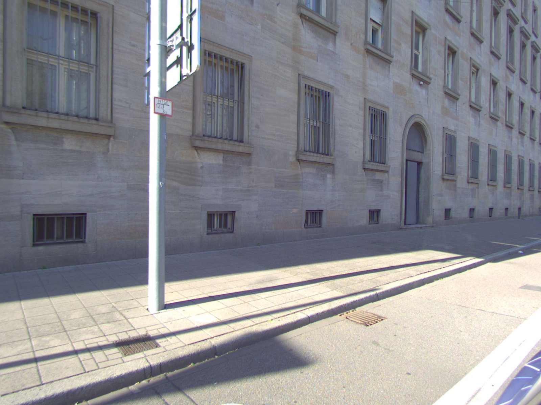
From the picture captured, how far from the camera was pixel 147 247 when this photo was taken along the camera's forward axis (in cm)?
688

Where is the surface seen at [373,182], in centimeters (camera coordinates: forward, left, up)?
(1228, -375, 70)

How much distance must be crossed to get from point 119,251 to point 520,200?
2818 cm

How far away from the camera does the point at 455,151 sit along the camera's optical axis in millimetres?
16949

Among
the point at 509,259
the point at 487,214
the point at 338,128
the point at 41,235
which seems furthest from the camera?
the point at 487,214

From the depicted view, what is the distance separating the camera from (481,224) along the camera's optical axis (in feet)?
56.6

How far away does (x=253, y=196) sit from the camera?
28.5ft

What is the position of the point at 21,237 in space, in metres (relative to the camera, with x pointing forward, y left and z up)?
(5.50, 4.12, -0.55)

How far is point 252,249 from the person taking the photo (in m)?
8.08

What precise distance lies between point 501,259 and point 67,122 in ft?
34.2

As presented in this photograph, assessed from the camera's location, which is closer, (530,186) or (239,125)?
(239,125)

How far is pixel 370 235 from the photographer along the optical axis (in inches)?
444

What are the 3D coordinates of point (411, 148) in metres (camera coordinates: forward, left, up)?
(14.66, -6.13, 2.28)

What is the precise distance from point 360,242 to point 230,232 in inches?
156

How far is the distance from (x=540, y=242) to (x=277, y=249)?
1030cm

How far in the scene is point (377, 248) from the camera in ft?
29.6

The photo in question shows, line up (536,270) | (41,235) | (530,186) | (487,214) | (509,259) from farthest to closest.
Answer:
(530,186)
(487,214)
(509,259)
(536,270)
(41,235)

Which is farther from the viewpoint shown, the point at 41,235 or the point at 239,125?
the point at 239,125

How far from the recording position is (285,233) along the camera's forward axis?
9430mm

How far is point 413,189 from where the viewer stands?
588 inches

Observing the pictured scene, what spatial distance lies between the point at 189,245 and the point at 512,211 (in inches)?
977

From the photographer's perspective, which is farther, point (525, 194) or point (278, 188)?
point (525, 194)

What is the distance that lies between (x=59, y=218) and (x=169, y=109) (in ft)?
11.3
